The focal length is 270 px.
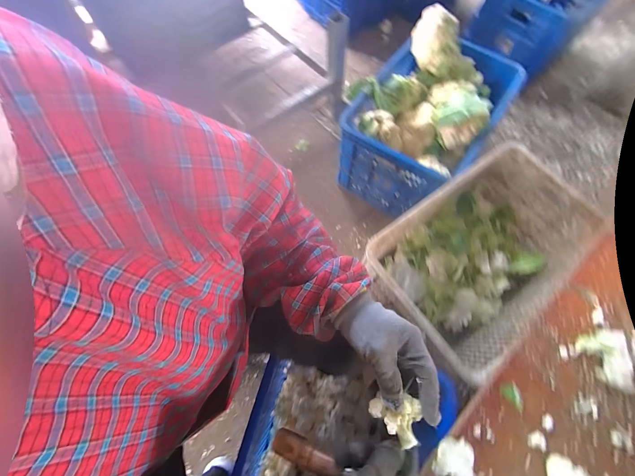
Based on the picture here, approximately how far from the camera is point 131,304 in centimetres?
19.8

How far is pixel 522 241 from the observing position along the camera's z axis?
0.81m

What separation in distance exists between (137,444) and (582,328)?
2.141 ft

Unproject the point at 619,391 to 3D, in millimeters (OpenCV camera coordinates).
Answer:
(470, 240, 417)

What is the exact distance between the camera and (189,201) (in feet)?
0.59

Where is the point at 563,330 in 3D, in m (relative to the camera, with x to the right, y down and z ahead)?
(0.424, 0.159, 0.461)

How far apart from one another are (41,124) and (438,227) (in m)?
0.85

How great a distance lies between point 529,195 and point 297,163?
0.75 metres

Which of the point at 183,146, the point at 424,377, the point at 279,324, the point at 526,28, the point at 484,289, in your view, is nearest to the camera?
the point at 183,146

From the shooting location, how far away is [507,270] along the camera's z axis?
2.474 ft

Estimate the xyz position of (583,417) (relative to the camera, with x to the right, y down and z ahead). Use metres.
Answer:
(0.407, 0.275, 0.410)

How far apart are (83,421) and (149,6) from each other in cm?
120.3

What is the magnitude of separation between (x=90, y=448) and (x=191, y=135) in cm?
23.2

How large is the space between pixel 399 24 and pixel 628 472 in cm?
164.7

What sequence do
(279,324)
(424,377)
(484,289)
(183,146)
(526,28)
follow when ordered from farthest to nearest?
(526,28), (484,289), (279,324), (424,377), (183,146)

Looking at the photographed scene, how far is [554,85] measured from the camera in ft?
3.79

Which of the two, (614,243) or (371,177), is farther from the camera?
(371,177)

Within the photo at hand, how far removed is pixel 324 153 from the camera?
3.382ft

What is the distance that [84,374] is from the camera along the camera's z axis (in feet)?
0.64

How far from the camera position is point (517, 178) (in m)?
0.76

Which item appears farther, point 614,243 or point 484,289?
point 484,289

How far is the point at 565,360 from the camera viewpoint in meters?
0.44
